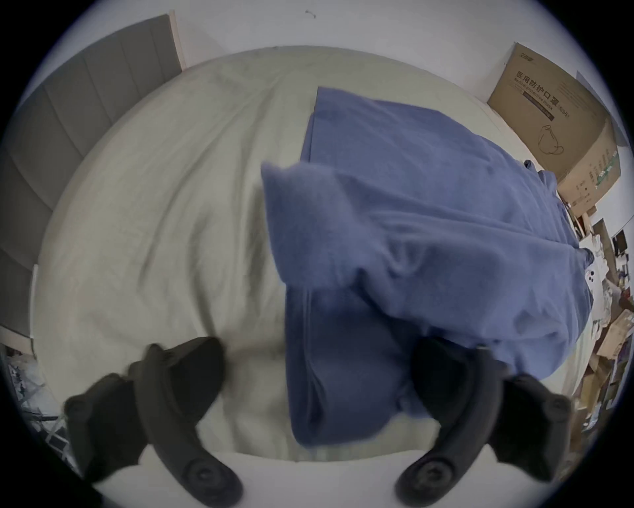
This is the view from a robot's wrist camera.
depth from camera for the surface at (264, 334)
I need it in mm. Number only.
85
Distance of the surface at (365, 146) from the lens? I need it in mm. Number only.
133
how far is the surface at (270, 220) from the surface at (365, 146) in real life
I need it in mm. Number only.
100
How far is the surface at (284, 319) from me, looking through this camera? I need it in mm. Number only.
87
